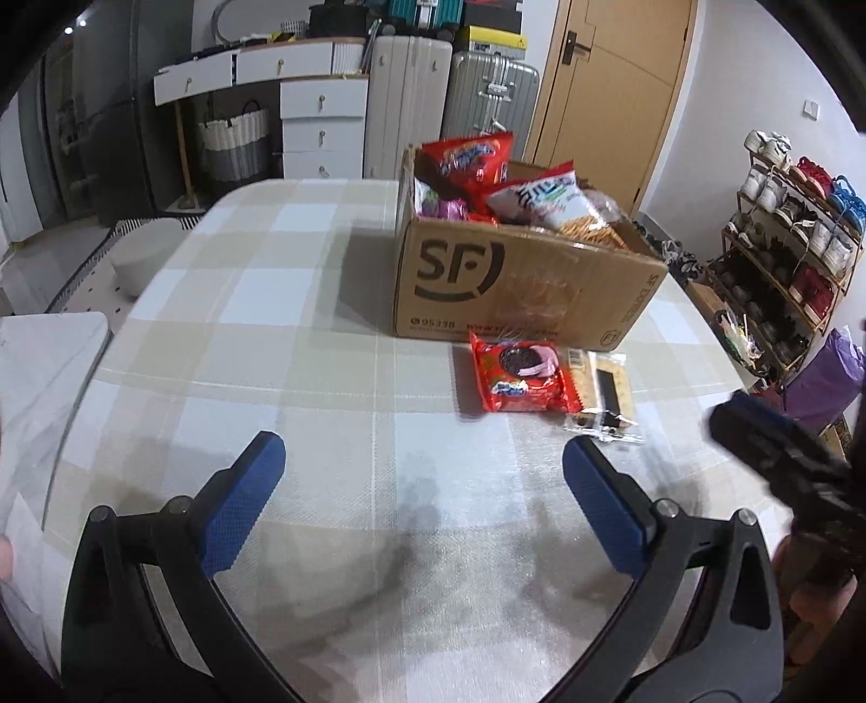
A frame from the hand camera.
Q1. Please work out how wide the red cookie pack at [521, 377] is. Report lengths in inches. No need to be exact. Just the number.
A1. 2

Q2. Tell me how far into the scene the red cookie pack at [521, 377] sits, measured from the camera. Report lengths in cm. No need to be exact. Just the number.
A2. 21

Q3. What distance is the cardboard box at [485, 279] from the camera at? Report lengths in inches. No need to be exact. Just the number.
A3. 8

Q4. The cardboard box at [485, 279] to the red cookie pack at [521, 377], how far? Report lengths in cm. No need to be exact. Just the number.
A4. 7

